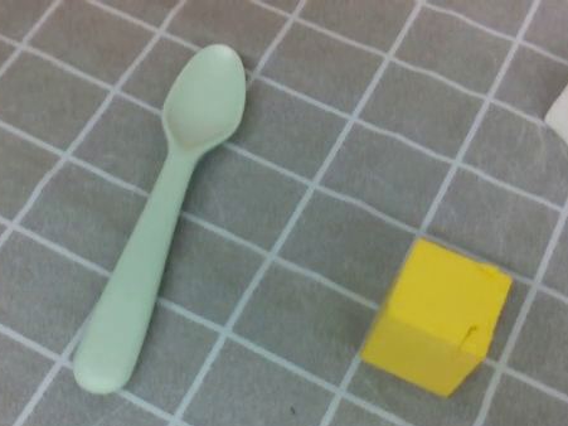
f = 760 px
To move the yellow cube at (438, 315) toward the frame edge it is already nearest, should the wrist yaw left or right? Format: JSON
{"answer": "left"}
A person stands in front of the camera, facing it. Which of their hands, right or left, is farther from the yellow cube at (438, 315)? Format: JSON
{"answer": "right"}
